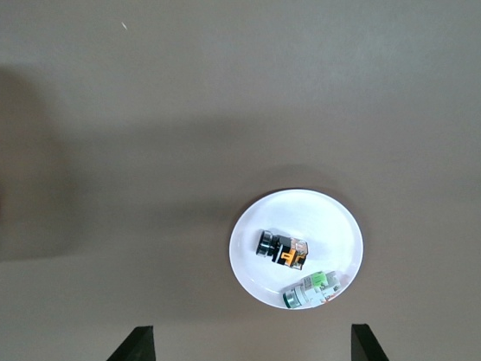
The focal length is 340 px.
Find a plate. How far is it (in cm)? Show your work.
Pixel: (308, 215)
Edges: (230, 260), (360, 234)
Size in pixels = √((360 − 230)² + (260 − 234)²) = 133 px
Real size ≈ 18.3 cm
Depth = focal length × real size ÷ size in pixels = 340 × 18.3 ÷ 133 = 46.8 cm
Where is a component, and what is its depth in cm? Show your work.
Pixel: (288, 251)
Edges: (259, 241), (305, 257)
Size in pixels = √((305 − 259)² + (257 − 241)²) = 49 px
Real size ≈ 6.5 cm
Depth = focal length × real size ÷ size in pixels = 340 × 6.5 ÷ 49 = 45.1 cm
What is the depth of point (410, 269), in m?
0.491
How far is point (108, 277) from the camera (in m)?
0.498
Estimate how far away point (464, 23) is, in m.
0.381
